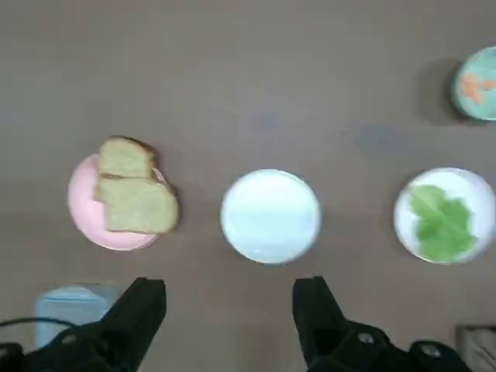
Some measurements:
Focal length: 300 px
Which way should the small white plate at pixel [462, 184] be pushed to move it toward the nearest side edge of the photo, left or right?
Right.
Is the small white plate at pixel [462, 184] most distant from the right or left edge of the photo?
Left.
